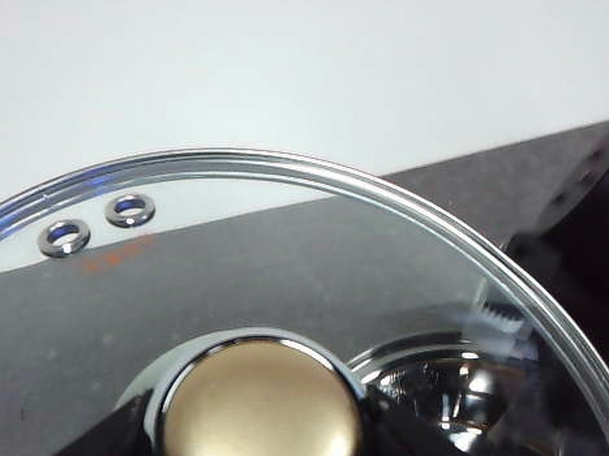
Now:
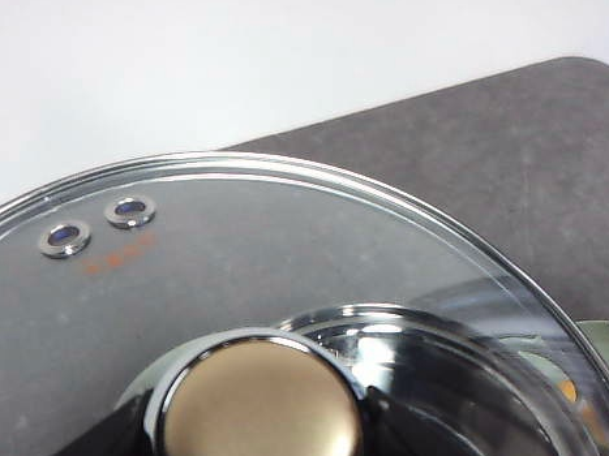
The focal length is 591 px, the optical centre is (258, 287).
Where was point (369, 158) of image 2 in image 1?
[468, 200]
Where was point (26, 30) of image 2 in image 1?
[160, 82]
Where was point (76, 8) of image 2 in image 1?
[204, 63]
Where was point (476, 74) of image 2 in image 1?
[580, 122]
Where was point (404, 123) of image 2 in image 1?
[505, 167]
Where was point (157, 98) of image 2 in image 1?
[268, 142]
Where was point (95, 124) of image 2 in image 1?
hidden
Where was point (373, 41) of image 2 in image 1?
[475, 89]
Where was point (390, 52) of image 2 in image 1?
[492, 100]
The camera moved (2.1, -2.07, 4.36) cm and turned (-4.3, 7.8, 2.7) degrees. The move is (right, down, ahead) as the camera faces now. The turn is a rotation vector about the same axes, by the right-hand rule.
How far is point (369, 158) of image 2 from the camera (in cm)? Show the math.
Match in image 1: (468, 200)
Lens distortion: small
Corrected for the turn = (468, 200) rotated by (4.3, -7.8, -2.7) degrees = (378, 150)
Disparity in x = 378 - 369 = 9 px, too small to triangulate
Depth ≈ 81.6 cm
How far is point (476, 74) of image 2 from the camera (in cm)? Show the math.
Match in image 1: (580, 122)
Lens distortion: small
Corrected for the turn = (580, 122) rotated by (4.3, -7.8, -2.7) degrees = (480, 72)
Disparity in x = 480 - 476 = 4 px, too small to triangulate
Depth ≈ 90.3 cm
